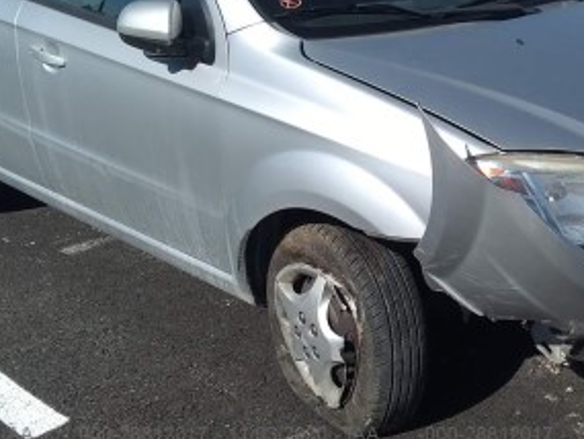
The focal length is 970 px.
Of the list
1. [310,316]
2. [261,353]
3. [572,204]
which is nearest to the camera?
[572,204]

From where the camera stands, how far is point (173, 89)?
125 inches

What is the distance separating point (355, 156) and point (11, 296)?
2064 mm

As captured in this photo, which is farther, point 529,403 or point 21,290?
point 21,290

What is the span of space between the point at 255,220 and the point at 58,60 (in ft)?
3.65

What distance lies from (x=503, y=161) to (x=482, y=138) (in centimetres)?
9

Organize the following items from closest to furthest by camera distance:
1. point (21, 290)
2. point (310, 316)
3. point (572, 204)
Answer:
point (572, 204)
point (310, 316)
point (21, 290)

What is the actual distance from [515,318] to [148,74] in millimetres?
1491

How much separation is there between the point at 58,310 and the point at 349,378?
151 centimetres

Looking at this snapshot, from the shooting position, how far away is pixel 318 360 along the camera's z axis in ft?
9.79

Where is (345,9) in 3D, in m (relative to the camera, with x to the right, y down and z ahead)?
(0.17, -0.69, 3.14)

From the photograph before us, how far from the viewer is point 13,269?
4.40 m

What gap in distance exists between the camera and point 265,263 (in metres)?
3.20

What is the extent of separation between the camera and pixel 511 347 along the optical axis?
135 inches

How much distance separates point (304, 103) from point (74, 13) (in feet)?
3.96

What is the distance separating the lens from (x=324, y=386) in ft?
9.88

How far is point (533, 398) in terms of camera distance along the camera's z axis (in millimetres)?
3117

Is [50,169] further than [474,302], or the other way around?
[50,169]

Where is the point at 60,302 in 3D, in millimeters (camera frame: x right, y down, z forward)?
(-921, 331, 4060)

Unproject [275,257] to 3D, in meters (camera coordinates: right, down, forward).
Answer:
(-0.05, 0.12, 3.02)

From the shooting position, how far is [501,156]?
7.88 feet

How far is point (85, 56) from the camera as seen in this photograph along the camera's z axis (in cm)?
348

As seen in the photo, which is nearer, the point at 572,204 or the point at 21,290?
the point at 572,204
